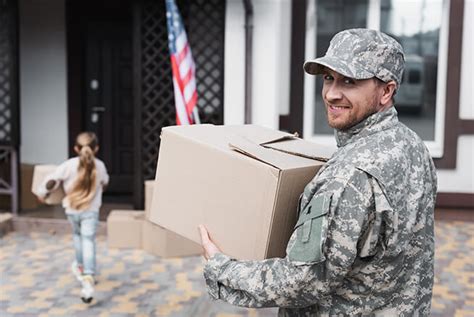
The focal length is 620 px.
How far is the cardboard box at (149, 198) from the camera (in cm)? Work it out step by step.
Endpoints: (148, 180), (148, 218)
Actual span ≈ 38.4 cm
Span in pixels = 218 − 180 = 38 px
Distance from the camera = focal length × actual span ÷ span in pixels = 620 × 38.4 ÷ 38 = 626.5 cm
